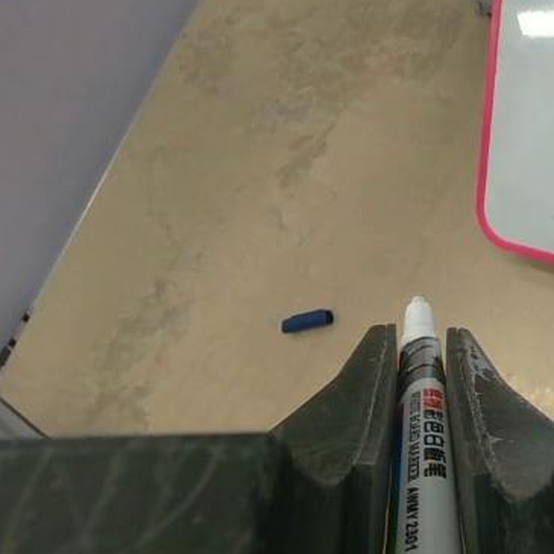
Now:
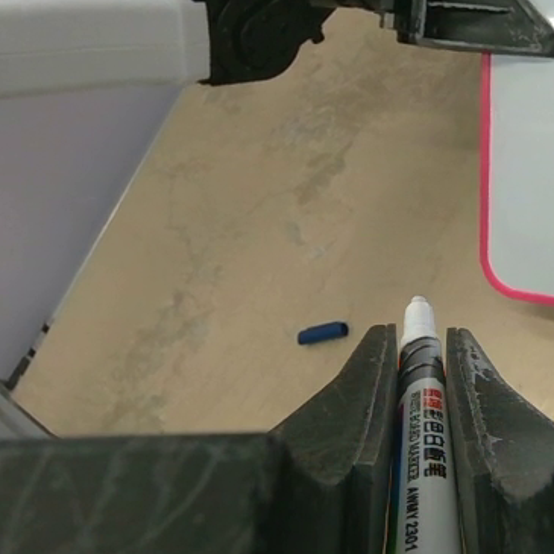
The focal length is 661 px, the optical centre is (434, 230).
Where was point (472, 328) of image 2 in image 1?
[460, 315]
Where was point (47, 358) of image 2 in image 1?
[28, 349]
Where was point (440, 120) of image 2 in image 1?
[425, 100]
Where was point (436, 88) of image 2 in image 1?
[420, 67]
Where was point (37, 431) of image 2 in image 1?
[23, 427]
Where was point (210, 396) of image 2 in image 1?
[194, 387]
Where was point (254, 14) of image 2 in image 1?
moved
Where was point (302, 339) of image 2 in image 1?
[286, 327]
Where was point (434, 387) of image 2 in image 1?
on the gripper
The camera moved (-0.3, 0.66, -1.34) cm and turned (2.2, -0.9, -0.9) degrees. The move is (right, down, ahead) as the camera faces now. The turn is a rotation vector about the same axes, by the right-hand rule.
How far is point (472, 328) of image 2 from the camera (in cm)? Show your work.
Same point in image 1: (460, 315)
Lens distortion: small
Corrected for the turn = (460, 315) rotated by (-2.2, 0.9, 0.9) degrees = (469, 341)
Disparity in y = 341 - 328 = 13 px
Pixels from centre = 341 - 230 = 111 px
Depth = (focal length * move down - pixels from centre * move ahead) / disparity = (661 * 0.66 - 111 * (-1.34)) / 13 = (436.26 - (-148.74)) / 13 = 585 / 13 = 45.0 cm
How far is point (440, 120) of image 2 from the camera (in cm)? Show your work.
Same point in image 1: (425, 100)
Lens distortion: small
Corrected for the turn = (425, 100) rotated by (-2.2, 0.9, 0.9) degrees = (437, 126)
Disparity in y = 126 - 120 = 6 px, too small to triangulate
Depth by eye: about 55.6 cm
